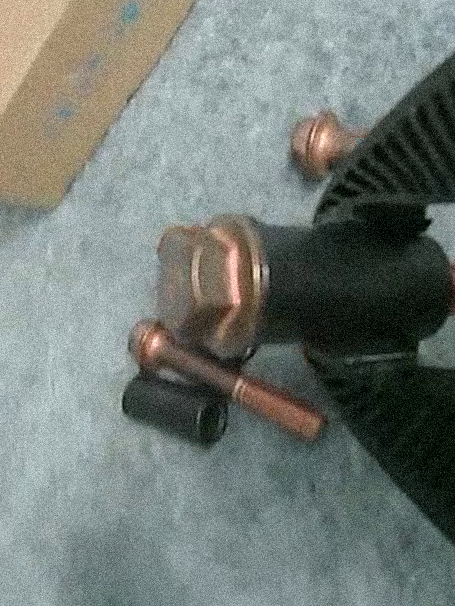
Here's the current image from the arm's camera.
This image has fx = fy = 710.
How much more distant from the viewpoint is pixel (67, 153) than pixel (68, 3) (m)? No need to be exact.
About 0.05 meters.

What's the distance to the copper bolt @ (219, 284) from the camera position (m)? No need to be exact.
That's 0.11 meters.

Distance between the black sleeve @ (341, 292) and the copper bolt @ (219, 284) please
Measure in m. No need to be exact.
Roughly 0.02 meters in a straight line.

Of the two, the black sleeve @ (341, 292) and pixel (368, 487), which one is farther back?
Pixel (368, 487) is farther.

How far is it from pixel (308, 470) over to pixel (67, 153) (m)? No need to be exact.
Somewhere around 0.15 meters.

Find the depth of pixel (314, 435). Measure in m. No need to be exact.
Somewhere near 0.22 meters.

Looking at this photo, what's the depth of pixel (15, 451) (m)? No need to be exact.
0.31 meters.

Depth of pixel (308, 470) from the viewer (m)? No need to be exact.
The camera is 0.23 meters from pixel (308, 470).

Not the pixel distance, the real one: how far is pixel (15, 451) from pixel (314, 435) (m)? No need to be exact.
Close to 0.15 meters.

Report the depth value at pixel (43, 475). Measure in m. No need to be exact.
Depth: 0.30 meters.

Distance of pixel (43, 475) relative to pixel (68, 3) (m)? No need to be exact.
I get 0.18 meters.

